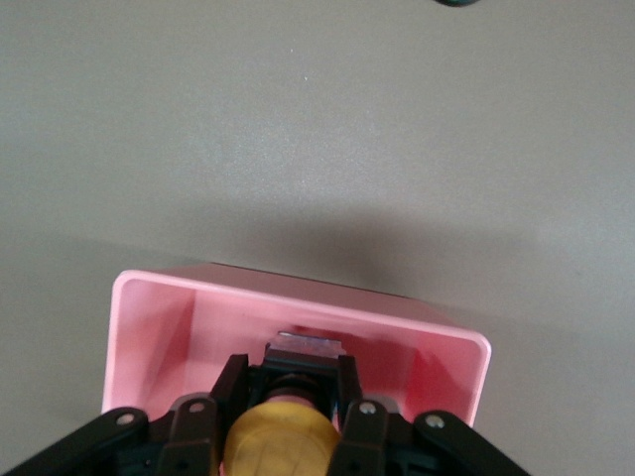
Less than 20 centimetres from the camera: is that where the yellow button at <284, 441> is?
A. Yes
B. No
A
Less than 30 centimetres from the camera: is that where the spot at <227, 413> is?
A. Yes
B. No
A
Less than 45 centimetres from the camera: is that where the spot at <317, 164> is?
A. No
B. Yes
B
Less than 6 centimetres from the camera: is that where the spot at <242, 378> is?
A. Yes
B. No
B
